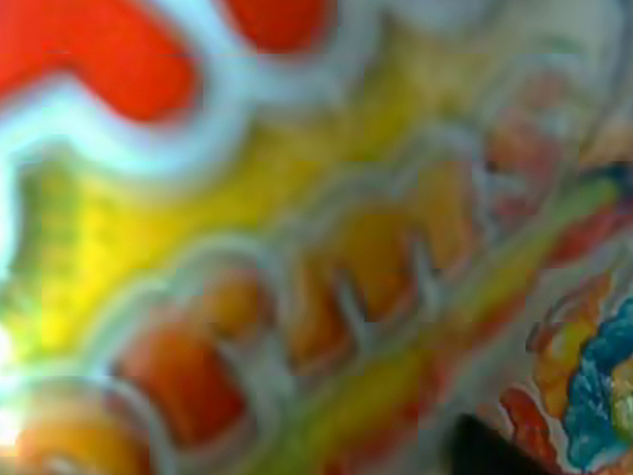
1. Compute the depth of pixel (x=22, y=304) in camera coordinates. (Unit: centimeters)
5.7 centimeters.
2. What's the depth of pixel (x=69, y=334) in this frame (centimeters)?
5.9 centimeters.
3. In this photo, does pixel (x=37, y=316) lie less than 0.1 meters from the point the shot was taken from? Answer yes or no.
Yes.
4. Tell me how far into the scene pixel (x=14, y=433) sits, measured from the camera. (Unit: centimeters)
6.2 centimeters.
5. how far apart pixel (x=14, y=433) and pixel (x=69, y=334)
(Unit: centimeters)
1.5 centimeters.
